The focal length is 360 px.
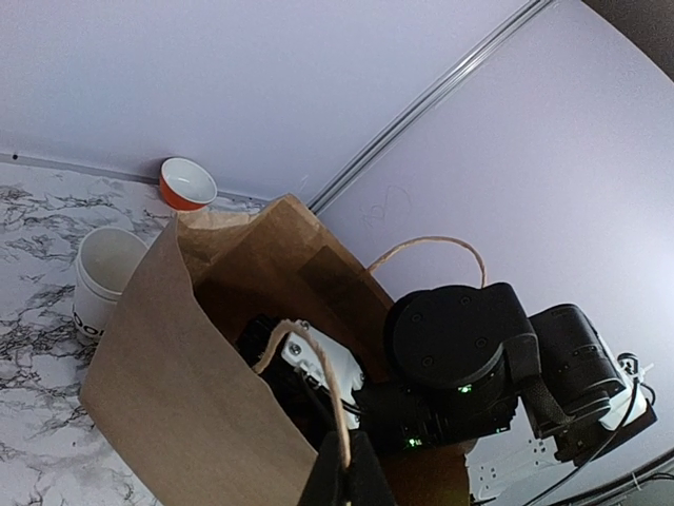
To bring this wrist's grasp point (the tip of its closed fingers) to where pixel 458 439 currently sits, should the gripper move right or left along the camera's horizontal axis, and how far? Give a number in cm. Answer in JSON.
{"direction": "right", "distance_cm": 7.6}

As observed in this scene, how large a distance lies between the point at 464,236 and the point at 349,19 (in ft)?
1.701

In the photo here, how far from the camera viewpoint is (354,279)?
0.951 ft

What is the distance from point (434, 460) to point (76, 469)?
1.169ft

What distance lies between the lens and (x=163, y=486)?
26.6 cm

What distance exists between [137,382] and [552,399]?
26.7cm

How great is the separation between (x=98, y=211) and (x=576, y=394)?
62.7 centimetres

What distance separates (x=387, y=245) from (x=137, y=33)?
2.339ft

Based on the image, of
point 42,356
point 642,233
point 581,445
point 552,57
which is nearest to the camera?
point 42,356

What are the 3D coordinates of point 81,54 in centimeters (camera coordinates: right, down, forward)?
(-37.3, -29.2, 35.3)

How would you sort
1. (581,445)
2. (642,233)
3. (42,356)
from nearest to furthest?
(42,356) < (581,445) < (642,233)

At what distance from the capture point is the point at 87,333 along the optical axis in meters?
0.346

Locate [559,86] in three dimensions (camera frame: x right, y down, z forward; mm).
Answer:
(493, -393, 643)

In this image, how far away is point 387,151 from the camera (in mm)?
896

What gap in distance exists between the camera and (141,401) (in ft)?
0.698

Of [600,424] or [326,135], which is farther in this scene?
[326,135]

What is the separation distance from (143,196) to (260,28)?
352mm

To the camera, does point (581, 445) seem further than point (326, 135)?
No

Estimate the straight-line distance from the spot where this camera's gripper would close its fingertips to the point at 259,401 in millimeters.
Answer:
72

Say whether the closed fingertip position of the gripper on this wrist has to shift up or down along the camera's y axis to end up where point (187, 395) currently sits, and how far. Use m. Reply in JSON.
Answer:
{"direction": "down", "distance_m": 0.024}

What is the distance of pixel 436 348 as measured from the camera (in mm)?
163

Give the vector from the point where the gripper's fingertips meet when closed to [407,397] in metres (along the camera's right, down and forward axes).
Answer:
(0.042, 0.039, 0.132)

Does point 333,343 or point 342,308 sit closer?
point 333,343

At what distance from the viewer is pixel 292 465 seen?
0.160 m

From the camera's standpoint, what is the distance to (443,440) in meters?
0.211

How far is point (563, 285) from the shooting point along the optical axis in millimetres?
642

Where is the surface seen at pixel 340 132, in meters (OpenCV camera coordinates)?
(-0.006, -0.301, 0.805)
